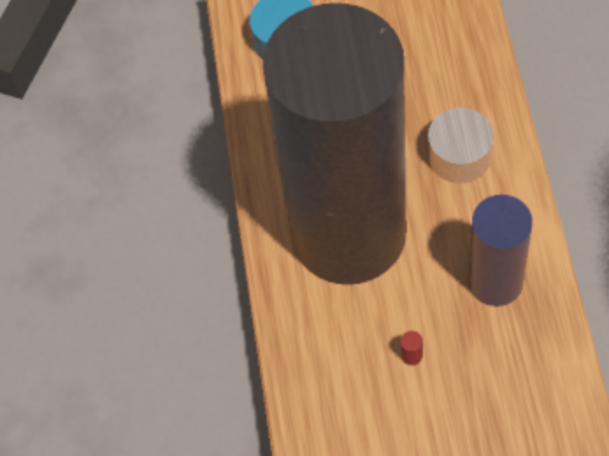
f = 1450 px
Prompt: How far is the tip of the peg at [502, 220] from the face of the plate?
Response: approximately 2.8 centimetres

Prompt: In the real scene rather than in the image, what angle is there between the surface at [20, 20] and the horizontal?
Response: approximately 0 deg

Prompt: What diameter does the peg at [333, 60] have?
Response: approximately 2.5 centimetres

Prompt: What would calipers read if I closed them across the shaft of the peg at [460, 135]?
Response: approximately 1.4 centimetres

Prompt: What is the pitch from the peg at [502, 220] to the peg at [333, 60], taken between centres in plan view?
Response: approximately 3.4 centimetres

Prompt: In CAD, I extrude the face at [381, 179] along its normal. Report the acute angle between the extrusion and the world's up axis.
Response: approximately 90 deg

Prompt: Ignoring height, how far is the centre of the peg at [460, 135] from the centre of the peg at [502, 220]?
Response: approximately 3.2 centimetres

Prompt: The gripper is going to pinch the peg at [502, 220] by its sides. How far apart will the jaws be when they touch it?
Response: approximately 1.2 centimetres

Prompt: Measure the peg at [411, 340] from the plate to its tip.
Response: approximately 0.8 centimetres

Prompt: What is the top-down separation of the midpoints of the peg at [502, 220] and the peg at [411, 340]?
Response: approximately 2.5 centimetres

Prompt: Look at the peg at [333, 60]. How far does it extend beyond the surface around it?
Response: approximately 6.8 centimetres

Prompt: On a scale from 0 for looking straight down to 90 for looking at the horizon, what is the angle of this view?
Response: approximately 27 deg

